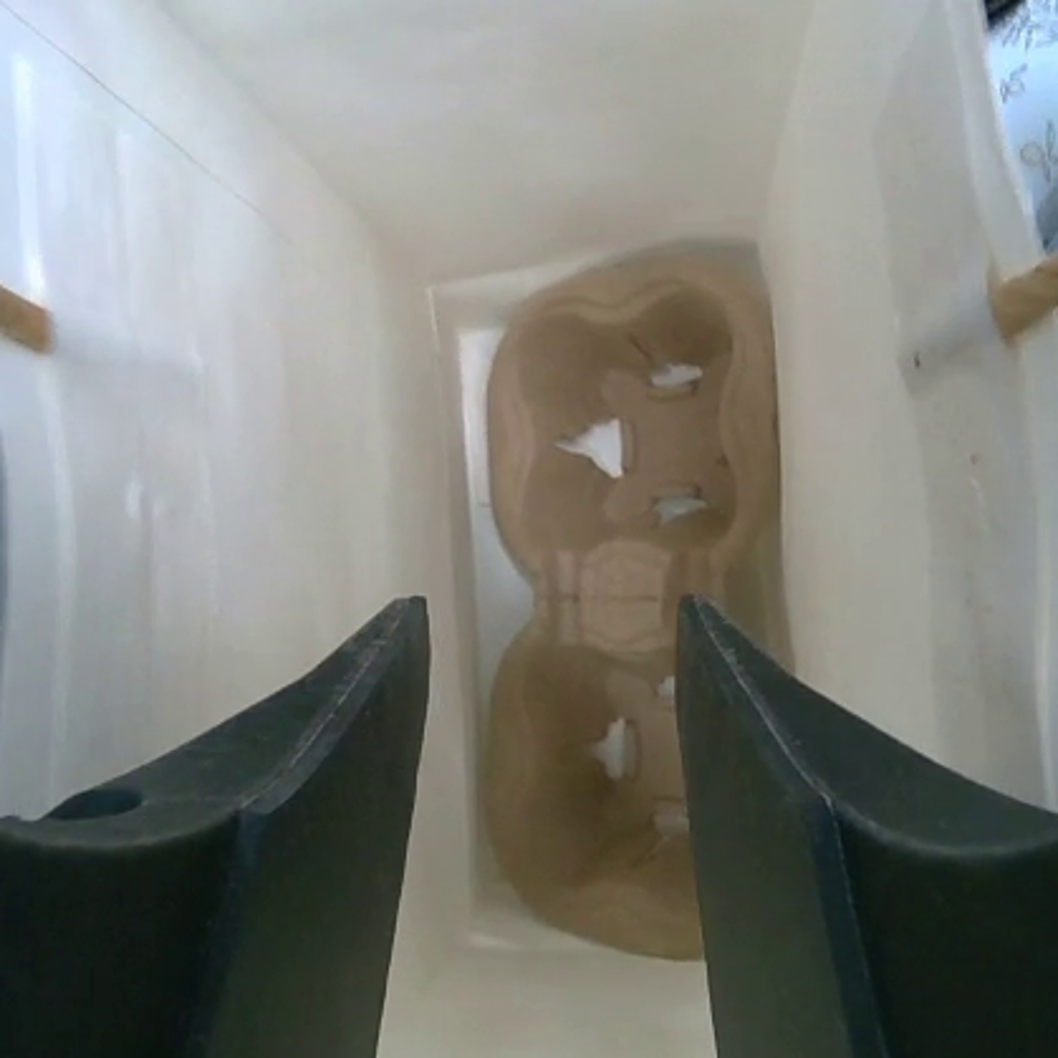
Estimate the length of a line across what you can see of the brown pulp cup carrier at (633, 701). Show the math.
Actual size ≈ 21.9 cm
Endpoints: (633, 261), (633, 950)
Apparent size = 950 - 261 = 689 px
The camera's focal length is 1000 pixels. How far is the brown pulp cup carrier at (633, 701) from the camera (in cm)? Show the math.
Distance = focal length · actual size / apparent size = 1000 · 21.9 / 689 = 31.8 cm
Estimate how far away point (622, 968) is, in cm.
30.8
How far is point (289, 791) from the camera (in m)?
0.077
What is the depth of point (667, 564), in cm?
33.9
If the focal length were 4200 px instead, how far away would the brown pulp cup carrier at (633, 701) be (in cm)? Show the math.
Distance = focal length · actual size / apparent size = 4200 · 21.9 / 689 = 133.5 cm
